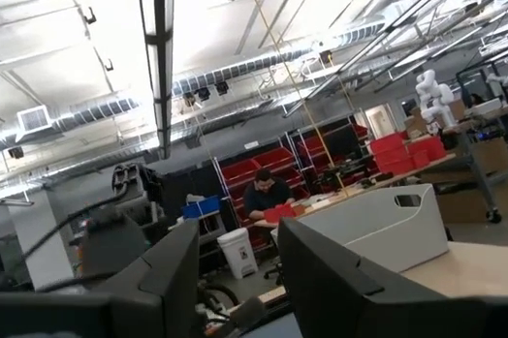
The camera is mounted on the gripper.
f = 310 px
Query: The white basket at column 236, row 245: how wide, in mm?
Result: Width-wise, the white basket at column 236, row 245 comes in at 331 millimeters.
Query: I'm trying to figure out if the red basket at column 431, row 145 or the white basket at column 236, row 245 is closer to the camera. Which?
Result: Of the red basket at column 431, row 145 and the white basket at column 236, row 245, the one in front from the camera's view is the red basket.
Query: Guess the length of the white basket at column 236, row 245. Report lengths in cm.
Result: Tip to tip, the white basket at column 236, row 245 measures about 54.6 centimeters.
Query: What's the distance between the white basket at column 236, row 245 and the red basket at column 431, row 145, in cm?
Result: Straight-line distance, the white basket at column 236, row 245 to the red basket at column 431, row 145: 225.0 centimeters.
